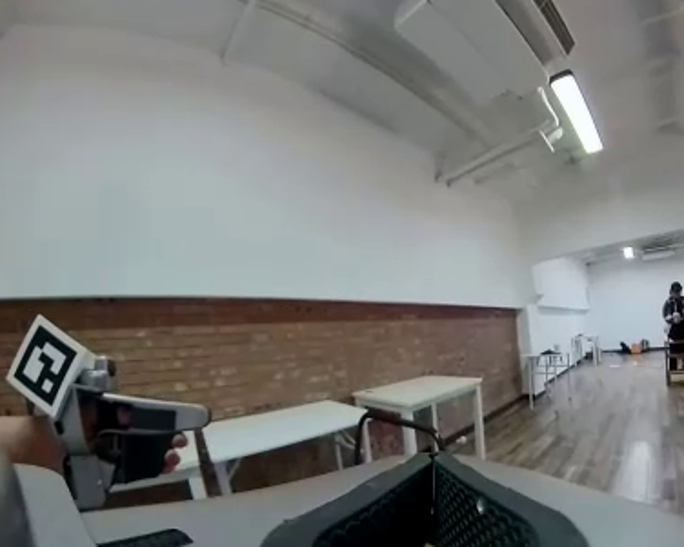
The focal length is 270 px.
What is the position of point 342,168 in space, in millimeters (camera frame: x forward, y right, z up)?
(2140, -17, 803)

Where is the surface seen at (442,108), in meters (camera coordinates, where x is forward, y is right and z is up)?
(2.245, 0.798, 1.521)

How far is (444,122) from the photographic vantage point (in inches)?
96.11

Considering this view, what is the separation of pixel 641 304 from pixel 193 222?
7677 millimetres

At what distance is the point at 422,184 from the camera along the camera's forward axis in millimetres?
2619

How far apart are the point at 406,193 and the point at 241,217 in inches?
56.89

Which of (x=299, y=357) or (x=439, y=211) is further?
(x=439, y=211)

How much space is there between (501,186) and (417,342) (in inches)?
101.17

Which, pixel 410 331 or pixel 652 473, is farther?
pixel 410 331

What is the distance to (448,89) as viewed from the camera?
7.326 ft

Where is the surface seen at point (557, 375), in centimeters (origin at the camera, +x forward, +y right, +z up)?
(397.9, 411.1, -190.8)

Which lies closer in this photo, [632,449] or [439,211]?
[632,449]

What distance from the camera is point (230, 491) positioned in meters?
0.969

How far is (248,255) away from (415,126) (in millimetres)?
1975

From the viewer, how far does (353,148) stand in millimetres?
2242

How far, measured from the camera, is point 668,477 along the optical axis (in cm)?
59.9

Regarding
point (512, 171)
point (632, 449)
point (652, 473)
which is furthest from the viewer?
point (512, 171)

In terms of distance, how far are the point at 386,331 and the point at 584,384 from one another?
383.0cm

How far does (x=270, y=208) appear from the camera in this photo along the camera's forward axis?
177.7cm

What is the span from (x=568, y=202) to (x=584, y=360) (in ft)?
13.939

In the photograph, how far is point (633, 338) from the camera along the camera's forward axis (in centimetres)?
380.7

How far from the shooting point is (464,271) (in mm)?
2685

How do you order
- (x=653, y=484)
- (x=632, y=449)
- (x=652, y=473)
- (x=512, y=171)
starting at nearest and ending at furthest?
1. (x=653, y=484)
2. (x=652, y=473)
3. (x=632, y=449)
4. (x=512, y=171)
